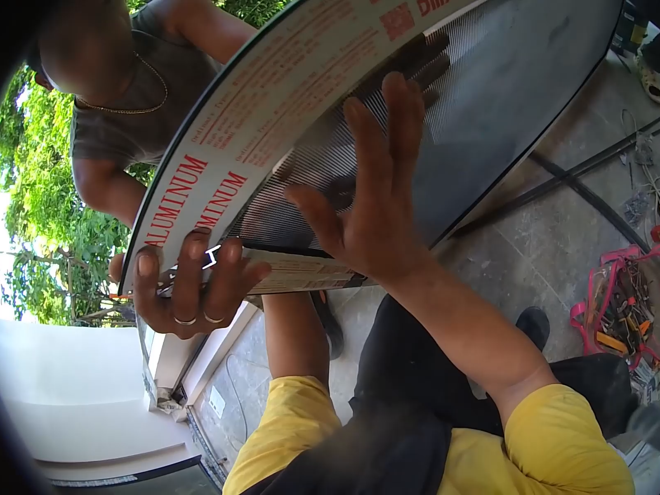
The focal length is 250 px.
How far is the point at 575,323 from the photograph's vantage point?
396mm

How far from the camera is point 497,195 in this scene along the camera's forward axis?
56.2cm

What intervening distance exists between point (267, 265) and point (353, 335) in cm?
65.2

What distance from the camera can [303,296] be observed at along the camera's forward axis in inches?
13.32

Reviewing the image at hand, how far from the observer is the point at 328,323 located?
2.516 ft

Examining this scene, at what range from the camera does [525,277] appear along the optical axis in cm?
51.1

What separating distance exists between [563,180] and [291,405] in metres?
0.799

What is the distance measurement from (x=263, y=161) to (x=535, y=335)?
27.28 inches

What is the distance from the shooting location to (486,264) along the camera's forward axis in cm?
57.9

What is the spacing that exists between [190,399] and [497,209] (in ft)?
6.269

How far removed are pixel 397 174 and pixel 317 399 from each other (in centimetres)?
28.7

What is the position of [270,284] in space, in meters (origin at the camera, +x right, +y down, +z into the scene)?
(-0.061, 0.037, 0.253)

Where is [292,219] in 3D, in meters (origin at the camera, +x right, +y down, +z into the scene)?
(-0.028, -0.021, 0.186)

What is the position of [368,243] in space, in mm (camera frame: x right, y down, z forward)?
(26, -3, 175)

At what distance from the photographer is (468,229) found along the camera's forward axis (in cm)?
60.6

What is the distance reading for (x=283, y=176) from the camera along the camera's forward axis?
164 millimetres

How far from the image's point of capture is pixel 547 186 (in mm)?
484
